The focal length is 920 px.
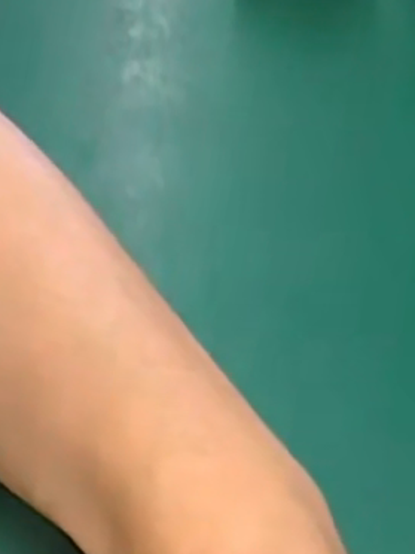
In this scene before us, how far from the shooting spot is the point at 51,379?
0.219m

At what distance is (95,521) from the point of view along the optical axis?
0.217 m

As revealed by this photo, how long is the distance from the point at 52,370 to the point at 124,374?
18 millimetres

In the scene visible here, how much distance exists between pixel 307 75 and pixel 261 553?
0.246 meters

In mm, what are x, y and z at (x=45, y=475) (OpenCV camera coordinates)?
(-41, 50, 224)

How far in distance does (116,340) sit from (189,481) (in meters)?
0.040

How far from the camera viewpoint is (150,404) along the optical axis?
0.217 meters

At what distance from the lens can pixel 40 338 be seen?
0.224 metres

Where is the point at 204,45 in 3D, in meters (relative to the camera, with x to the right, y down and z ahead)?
(-0.002, -0.100, 0.407)

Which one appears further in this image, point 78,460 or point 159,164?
point 159,164

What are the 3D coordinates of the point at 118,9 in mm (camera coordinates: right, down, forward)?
(-40, -118, 416)

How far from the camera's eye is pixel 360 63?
0.404m

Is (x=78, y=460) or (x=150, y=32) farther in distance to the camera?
(x=150, y=32)

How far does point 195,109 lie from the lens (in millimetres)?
385

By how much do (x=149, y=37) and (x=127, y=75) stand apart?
0.025m

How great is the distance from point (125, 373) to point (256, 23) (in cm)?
24.4

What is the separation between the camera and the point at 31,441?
222mm

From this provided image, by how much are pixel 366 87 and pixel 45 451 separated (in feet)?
0.777

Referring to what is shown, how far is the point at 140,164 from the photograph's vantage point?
0.374 meters

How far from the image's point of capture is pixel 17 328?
8.86 inches
